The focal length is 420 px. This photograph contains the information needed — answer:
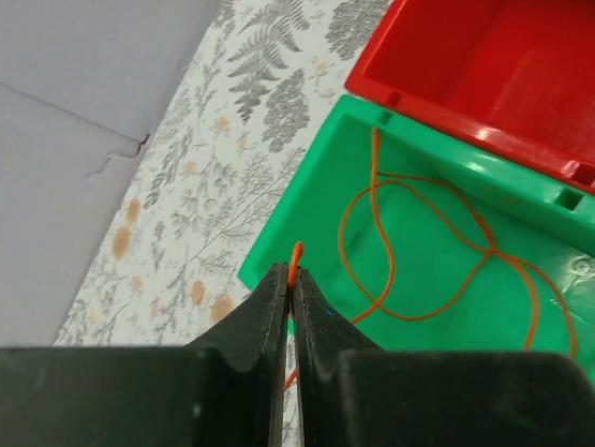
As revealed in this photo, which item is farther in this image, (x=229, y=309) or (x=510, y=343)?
(x=229, y=309)

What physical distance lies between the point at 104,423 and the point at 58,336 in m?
0.616

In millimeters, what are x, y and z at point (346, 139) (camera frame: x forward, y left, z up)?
(229, -27, 45)

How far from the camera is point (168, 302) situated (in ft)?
1.348

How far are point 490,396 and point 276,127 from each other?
351 millimetres

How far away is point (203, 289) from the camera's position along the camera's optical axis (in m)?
0.383

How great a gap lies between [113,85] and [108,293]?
23.6 cm

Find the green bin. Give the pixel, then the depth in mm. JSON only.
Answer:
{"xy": [301, 194], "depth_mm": 231}

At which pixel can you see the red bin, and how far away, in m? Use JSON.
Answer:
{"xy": [518, 61], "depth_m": 0.245}

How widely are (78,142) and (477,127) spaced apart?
0.433 m

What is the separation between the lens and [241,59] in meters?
0.421

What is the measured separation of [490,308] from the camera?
227 millimetres

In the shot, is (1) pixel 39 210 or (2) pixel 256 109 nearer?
(2) pixel 256 109

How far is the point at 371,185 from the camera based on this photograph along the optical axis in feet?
0.833

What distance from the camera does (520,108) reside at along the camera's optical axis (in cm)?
23.9

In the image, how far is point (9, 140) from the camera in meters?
0.422

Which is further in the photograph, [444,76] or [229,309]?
[229,309]

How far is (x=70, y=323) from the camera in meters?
0.532

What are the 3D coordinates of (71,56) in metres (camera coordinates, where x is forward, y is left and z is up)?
(0.421, 0.229, 0.169)

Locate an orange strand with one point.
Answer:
(376, 176)
